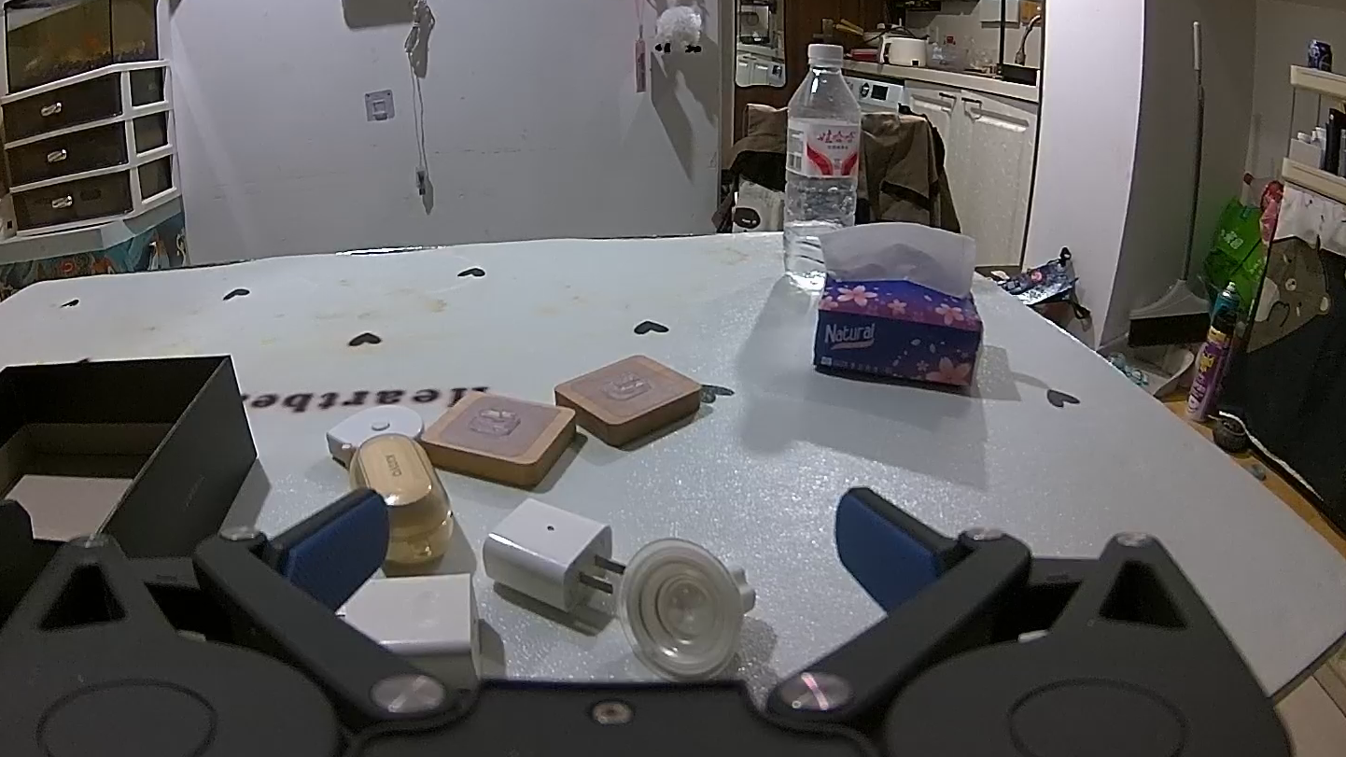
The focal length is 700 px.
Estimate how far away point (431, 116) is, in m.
1.28
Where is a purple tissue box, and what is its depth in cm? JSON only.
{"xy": [885, 329], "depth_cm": 45.5}
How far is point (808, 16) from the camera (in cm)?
319.2
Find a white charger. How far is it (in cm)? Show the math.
Location: (548, 553)
Edge pixels: (495, 528), (603, 576)
Apparent size = √((603 - 495)² + (576 - 528)²) = 118 px
Actual size ≈ 5.2 cm
Distance from the camera = focal length × actual size / apparent size = 700 × 5.2 / 118 = 30.8 cm
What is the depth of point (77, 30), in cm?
94.1
